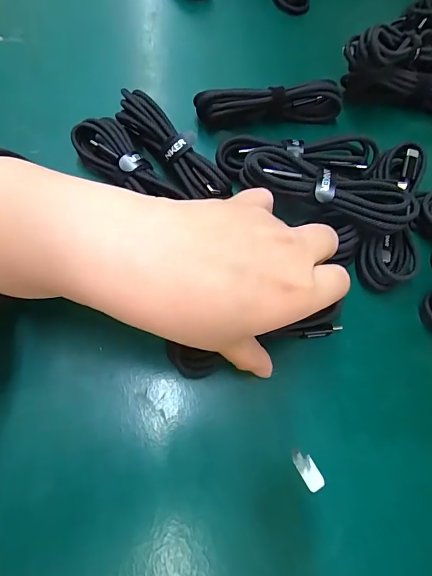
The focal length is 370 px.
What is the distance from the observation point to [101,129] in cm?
26.3

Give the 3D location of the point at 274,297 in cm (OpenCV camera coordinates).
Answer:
(2.5, 0.4, 15.8)

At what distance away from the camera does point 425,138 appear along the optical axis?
13.42 inches

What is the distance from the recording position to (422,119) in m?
0.321

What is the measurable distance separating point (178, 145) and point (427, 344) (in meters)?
0.211

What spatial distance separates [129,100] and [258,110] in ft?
0.315

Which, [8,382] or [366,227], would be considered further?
[366,227]

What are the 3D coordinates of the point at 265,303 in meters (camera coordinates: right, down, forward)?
(0.021, 0.007, 0.157)

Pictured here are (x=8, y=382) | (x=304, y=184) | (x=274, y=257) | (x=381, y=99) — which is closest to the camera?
(x=274, y=257)

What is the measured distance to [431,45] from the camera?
0.307 m

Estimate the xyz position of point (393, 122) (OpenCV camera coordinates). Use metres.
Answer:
(0.155, -0.145, 0.322)

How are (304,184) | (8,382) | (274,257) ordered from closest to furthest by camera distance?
(274,257) → (8,382) → (304,184)

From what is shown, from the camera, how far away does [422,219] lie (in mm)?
263

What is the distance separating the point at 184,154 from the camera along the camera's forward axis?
250 millimetres

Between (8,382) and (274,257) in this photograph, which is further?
(8,382)

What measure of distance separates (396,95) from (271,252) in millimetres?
232

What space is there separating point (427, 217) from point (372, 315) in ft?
0.271

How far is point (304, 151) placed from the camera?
265mm

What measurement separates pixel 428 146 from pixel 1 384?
0.400m

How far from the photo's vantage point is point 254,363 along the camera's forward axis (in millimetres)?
203

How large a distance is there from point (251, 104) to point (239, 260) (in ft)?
0.578

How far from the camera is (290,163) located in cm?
24.9
